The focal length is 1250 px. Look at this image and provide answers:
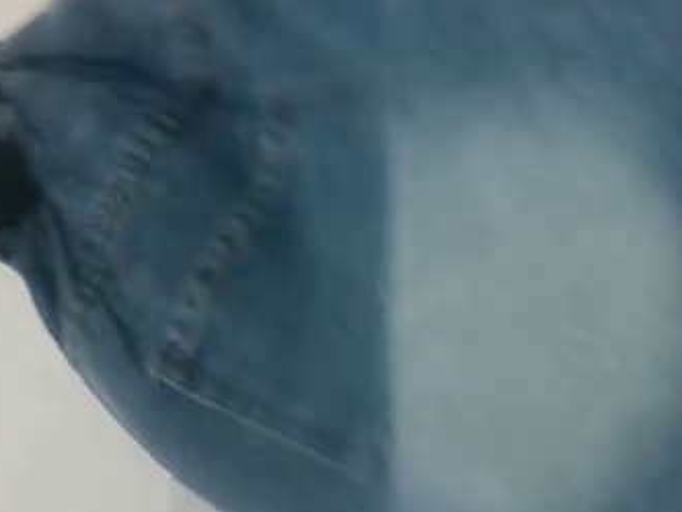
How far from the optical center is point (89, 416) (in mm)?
672

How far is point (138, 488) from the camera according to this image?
609mm

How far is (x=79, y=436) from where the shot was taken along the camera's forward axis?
0.688 metres

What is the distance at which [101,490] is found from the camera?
2.148 feet

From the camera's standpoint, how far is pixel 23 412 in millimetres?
779
